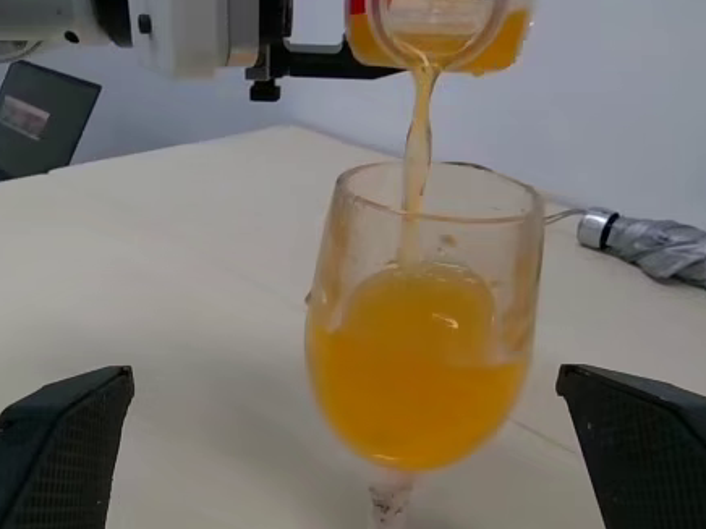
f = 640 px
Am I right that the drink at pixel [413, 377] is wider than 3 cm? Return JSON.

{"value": true}

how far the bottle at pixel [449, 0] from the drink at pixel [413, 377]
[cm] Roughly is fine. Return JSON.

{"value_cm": 10}

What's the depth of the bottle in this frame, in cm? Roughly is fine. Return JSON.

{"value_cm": 17}

